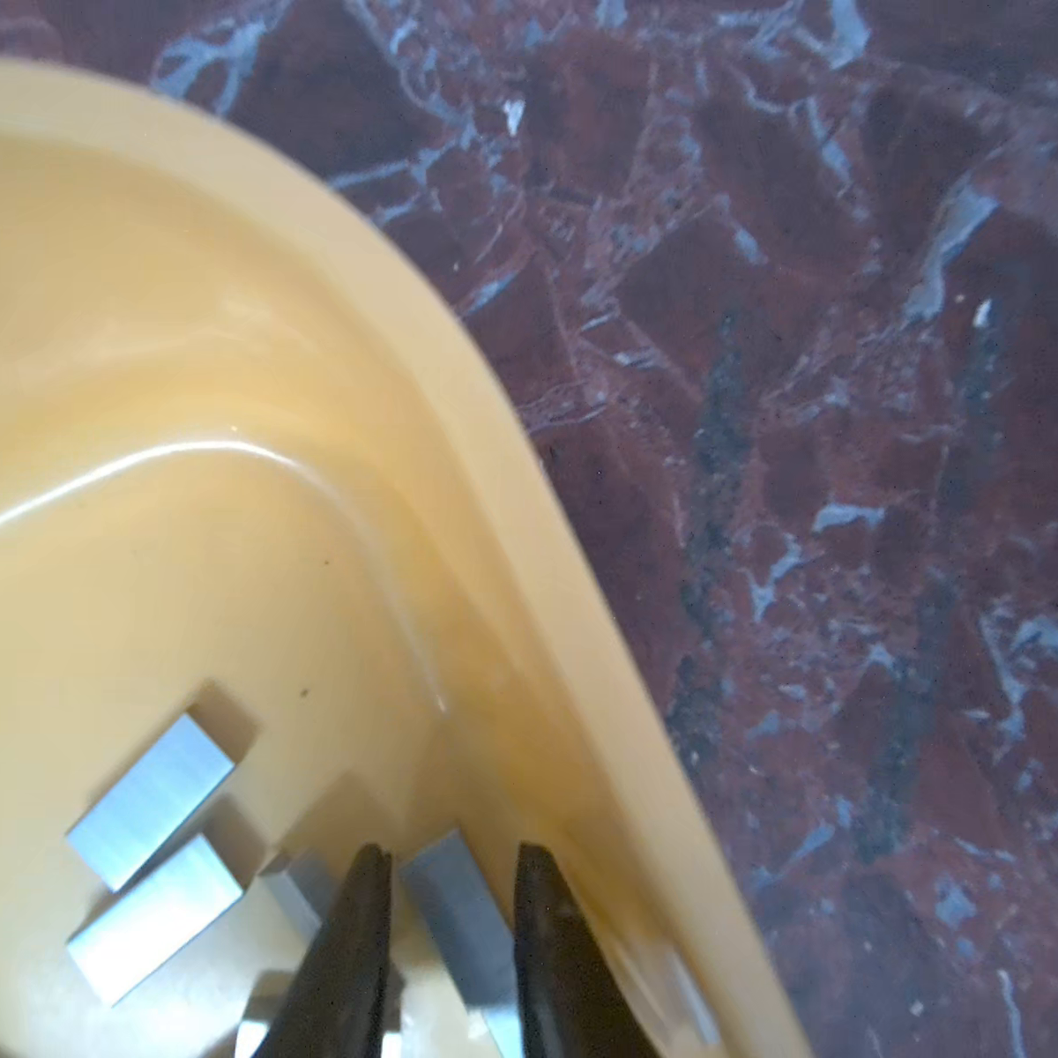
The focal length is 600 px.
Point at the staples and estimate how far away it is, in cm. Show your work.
Location: (153, 796)
Edge pixels: (122, 776), (178, 829)
Apparent size = sqrt((178 - 122)**2 + (829 - 776)**2) = 77 px
True size ~ 1.3 cm
Distance from the camera = focal length * true size / apparent size = 600 * 1.3 / 77 = 10.1 cm
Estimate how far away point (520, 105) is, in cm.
11.8
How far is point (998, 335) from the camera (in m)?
0.12
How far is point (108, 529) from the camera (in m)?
0.11
